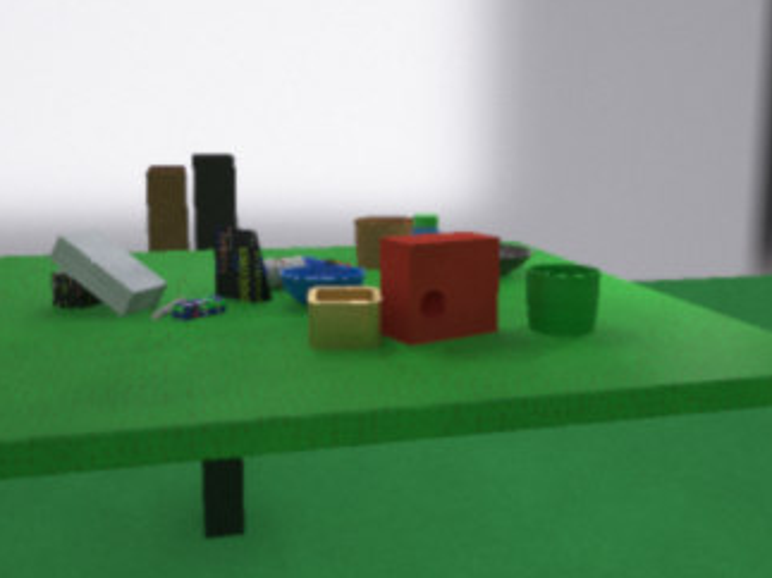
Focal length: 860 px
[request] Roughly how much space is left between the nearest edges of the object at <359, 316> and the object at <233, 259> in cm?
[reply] 16.9
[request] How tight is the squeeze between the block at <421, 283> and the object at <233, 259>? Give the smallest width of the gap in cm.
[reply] 22.4
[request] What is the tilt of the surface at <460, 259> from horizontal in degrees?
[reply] 90
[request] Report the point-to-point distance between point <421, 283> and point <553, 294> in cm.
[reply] 14.9
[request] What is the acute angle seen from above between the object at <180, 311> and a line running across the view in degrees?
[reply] 51
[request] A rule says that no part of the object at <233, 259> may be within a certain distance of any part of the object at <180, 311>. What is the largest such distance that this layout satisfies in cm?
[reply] 6.0
